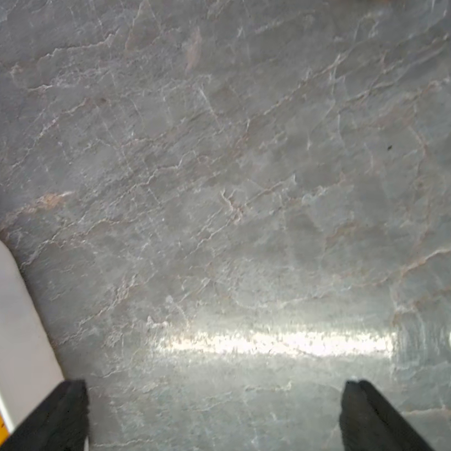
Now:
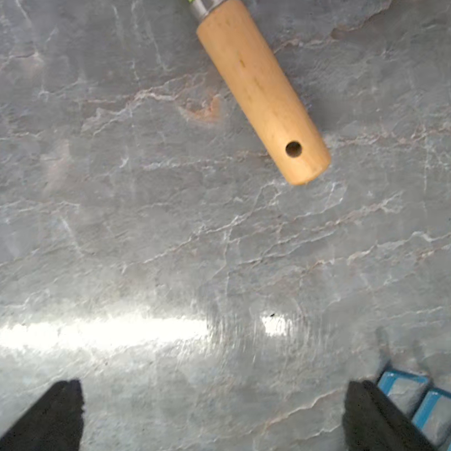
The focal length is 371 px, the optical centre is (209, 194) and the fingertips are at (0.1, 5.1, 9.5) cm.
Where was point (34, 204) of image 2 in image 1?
[180, 82]
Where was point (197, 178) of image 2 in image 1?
[299, 29]
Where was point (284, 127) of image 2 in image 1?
out of view
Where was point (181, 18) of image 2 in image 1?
out of view
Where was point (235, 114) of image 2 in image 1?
out of view
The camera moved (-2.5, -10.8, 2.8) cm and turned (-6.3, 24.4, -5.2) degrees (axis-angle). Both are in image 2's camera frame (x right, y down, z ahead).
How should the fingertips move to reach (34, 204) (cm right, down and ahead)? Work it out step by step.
In image 1: (180, 82)
Lens distortion: small
Corrected for the turn = (180, 82) rotated by (6.3, -24.4, 5.2) degrees = (14, 6)
Shift in y = 6 - 204 = -198 px
Pixels from centre = 6 - 194 = -188 px
Depth = (focal length · move down - pixels from centre · move ahead) / shift = (371 · (-10.8) - (-188) · 2.8) / (-198) = (-4006.8 - (-526.4)) / (-198) = -3480.4 / (-198) = 17.6 cm
Right of the camera = (x - centre x) · depth / focal length = (34 - 209) · 17.6 / 371 = -8.3 cm
Down from the camera = (y - centre y) · depth / focal length = (204 - 194) · 17.6 / 371 = 0.5 cm
Offset = (right, down, depth) - fingertips = (-8.3, 0.5, 17.6) - (0.1, 5.1, 9.5) = (-8.4, -4.6, 8.1) cm
If I closed now, would that point be between the fingertips? no
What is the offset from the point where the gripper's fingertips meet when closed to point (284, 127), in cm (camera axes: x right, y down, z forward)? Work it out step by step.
In image 1: out of view, so can't triangulate
Depth ≈ 15.9 cm
Right of the camera ≈ 3.2 cm
Down from the camera ≈ -2.7 cm
Offset = (right, down, depth) - fingertips = (3.2, -2.7, 15.9) - (0.1, 5.1, 9.5) = (3.1, -7.8, 6.4) cm
If I closed now, would that point be between the fingertips? no
